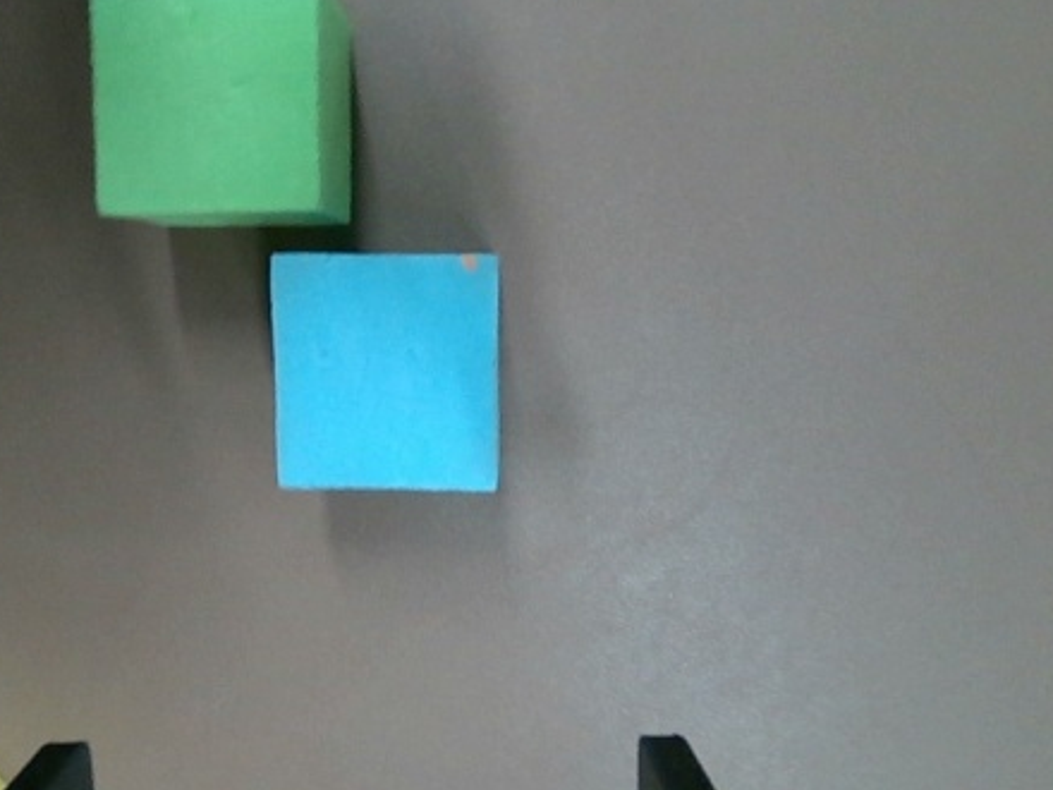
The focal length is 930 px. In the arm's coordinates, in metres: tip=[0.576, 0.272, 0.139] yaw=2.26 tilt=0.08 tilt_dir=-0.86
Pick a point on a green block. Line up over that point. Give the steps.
Green block: pixel (221, 89)
Where the gripper would land: (427, 544)
Gap right in the image: about -0.047 m
Gap up in the image: about 0.133 m
Image right, in the arm's axes = (cos(yaw), sin(yaw)) = (cos(2.26), sin(2.26)) = (-0.636, 0.772)
Image up, in the arm's axes = (-sin(yaw), cos(yaw)) = (-0.772, -0.636)
Move = gap right * image right + gap up * image up = -0.047 * (-0.636, 0.772) + 0.133 * (-0.772, -0.636) = (-0.073, -0.121) m
Goal = tip + move = (0.576, 0.272) + (-0.073, -0.121) = (0.503, 0.151) m
Distance to move = sqrt((-0.073)^2 + (-0.121)^2) = 0.141 m
Lined up before moving (within 0.02 m)? 0.141 >= 0.02, so no
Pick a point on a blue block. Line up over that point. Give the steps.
Blue block: pixel (388, 369)
Where the gripper would land: (427, 544)
Gap right in the image: about -0.005 m
Gap up in the image: about 0.061 m
Image right, in the arm's axes = (cos(yaw), sin(yaw)) = (cos(2.26), sin(2.26)) = (-0.636, 0.772)
Image up, in the arm's axes = (-sin(yaw), cos(yaw)) = (-0.772, -0.636)
Move = gap right * image right + gap up * image up = -0.005 * (-0.636, 0.772) + 0.061 * (-0.772, -0.636) = (-0.044, -0.043) m
Goal = tip + move = (0.576, 0.272) + (-0.044, -0.043) = (0.532, 0.229) m
Distance to move = sqrt((-0.044)^2 + (-0.043)^2) = 0.062 m
Lined up before moving (within 0.02 m)? 0.062 >= 0.02, so no
